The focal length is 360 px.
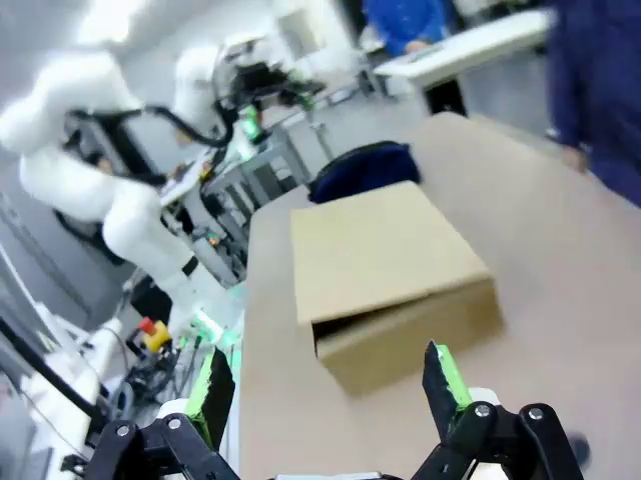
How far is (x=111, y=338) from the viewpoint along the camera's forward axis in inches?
34.78

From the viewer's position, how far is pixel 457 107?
2109 mm

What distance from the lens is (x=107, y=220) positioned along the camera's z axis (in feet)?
2.020

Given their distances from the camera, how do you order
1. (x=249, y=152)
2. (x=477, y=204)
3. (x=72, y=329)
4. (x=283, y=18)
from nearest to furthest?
(x=477, y=204)
(x=72, y=329)
(x=249, y=152)
(x=283, y=18)

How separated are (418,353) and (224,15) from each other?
581.0 cm

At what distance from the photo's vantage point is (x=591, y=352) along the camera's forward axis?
26.9 cm

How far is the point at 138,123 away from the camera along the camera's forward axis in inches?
190.25

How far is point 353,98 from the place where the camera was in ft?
17.268

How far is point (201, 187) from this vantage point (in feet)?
7.126

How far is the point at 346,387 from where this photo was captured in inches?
14.14

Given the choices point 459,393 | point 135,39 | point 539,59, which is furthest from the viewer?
point 135,39

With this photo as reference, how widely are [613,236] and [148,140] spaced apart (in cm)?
574.4

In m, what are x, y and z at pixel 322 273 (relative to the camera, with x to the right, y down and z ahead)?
(0.001, 0.026, 0.376)

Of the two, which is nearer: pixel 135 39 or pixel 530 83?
pixel 530 83

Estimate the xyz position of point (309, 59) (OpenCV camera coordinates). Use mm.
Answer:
(-173, -2941, 5171)

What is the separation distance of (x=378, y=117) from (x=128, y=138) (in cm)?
373.9

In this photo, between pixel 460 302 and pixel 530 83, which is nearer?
pixel 460 302

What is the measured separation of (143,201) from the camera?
722 millimetres

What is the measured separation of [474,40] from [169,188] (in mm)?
2139

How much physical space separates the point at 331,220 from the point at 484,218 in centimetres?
23.1

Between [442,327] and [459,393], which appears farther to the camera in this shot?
[442,327]

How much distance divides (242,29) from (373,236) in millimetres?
5614

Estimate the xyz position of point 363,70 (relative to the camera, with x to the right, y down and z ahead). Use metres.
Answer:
(0.624, -2.640, 4.963)
